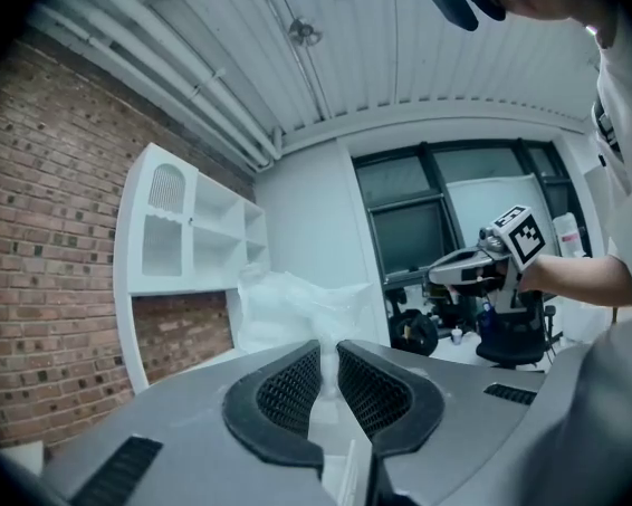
Q1. From this vantage point, how far off is pixel x=388, y=194, in metres?
A1. 1.90 metres

Q2. Camera distance of pixel x=447, y=140, in metres?
A2. 1.59 metres

Q3. Need depth of pixel x=400, y=155 from the camera. Give it in metres.
A3. 1.82 metres

